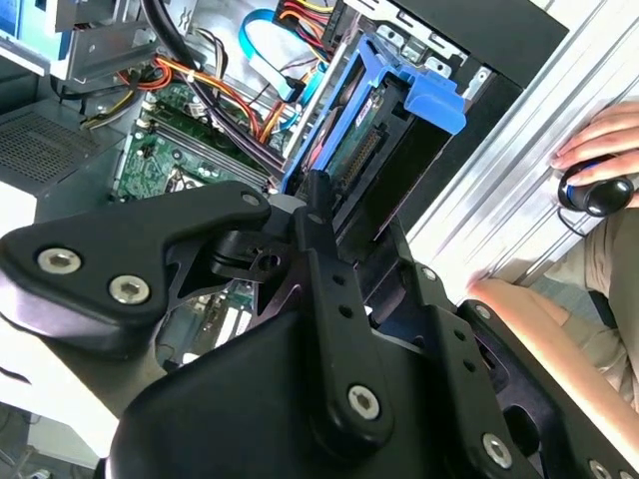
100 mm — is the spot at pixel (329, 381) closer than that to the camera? Yes.
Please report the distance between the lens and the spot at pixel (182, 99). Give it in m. 0.398 m.
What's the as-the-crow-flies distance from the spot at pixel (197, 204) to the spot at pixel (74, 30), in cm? 22.1 cm.
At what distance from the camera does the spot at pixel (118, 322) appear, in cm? 6.3 cm.
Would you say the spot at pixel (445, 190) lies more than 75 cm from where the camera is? No.
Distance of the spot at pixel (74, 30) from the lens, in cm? 24.0 cm.
